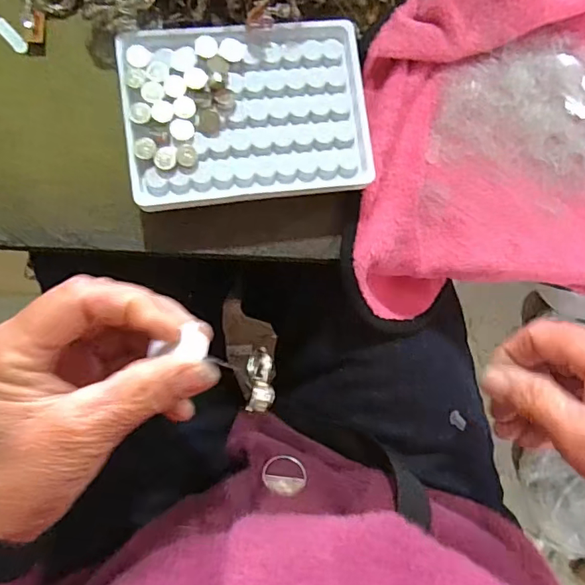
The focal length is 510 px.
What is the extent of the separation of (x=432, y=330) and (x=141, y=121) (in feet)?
0.74

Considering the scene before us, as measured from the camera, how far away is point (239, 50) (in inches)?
10.90

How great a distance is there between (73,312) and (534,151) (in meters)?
0.28

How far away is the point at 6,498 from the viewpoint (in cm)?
20.1

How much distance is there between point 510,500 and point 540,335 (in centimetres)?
95.8

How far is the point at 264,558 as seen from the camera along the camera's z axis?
20.8 centimetres

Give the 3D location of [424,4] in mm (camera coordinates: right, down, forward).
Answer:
(79, -172, 305)

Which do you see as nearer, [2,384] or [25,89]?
[2,384]

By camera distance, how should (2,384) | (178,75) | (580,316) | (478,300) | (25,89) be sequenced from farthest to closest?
(478,300)
(580,316)
(25,89)
(178,75)
(2,384)

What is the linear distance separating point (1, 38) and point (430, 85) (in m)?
0.25

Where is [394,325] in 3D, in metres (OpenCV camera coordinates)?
(0.068, 0.022, 0.338)

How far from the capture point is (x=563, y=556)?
104.7 cm

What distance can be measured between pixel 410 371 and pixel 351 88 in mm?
187

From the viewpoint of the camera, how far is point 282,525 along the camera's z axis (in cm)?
22.6

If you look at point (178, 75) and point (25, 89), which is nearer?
point (178, 75)

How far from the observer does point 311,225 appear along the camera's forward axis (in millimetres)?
308

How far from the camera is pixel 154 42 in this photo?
0.890ft

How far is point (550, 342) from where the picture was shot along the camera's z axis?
10.79 inches

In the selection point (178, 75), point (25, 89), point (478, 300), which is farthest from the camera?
point (478, 300)

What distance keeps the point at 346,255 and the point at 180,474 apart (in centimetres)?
20.3

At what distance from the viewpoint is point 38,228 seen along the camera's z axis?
0.29 m

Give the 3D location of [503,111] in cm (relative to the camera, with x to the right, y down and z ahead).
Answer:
(13.1, -11.2, 31.7)
